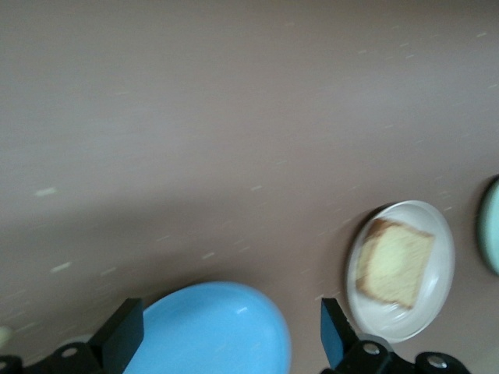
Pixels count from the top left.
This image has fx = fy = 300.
- Should a rope on the slice @ x=395, y=251 be pulled rightwards to centre it in the frame?
- No
- Which of the gripper's sides, left or right, faces the slice @ x=395, y=251 from the wrist camera's view?
- Right
